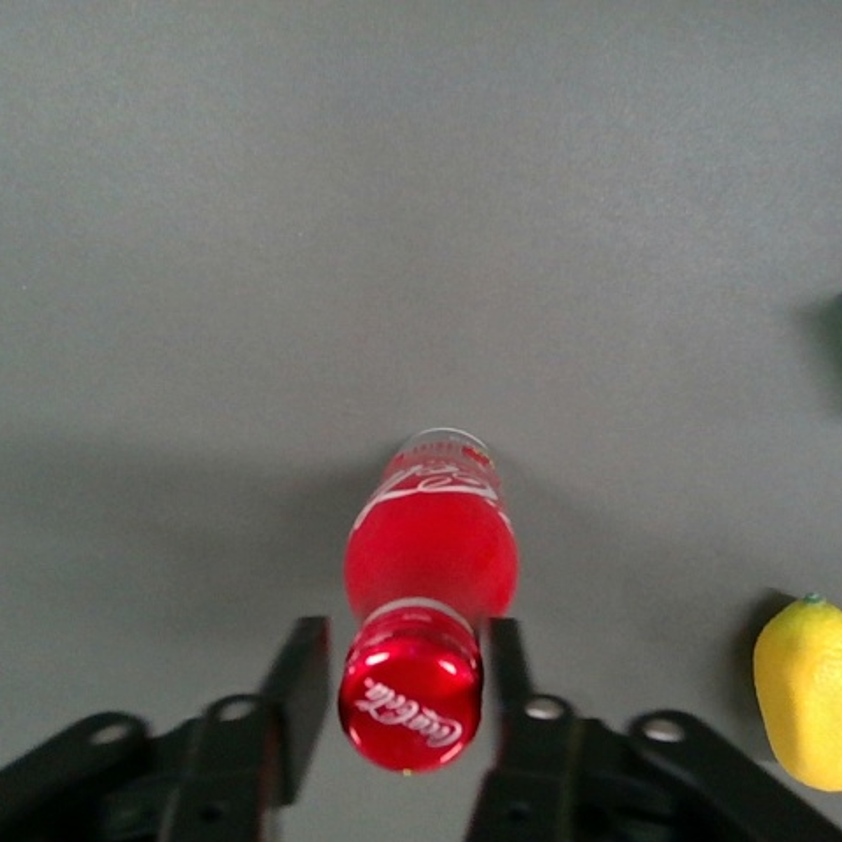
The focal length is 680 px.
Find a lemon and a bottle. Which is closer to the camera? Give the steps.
Lemon: at (828, 697), depth ≈ 28.0 cm
Bottle: at (430, 562), depth ≈ 17.3 cm
Comparison: 17.3 < 28.0
Answer: bottle
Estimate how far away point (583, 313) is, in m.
0.303
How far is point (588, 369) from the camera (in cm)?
30.7
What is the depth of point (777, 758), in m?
0.331
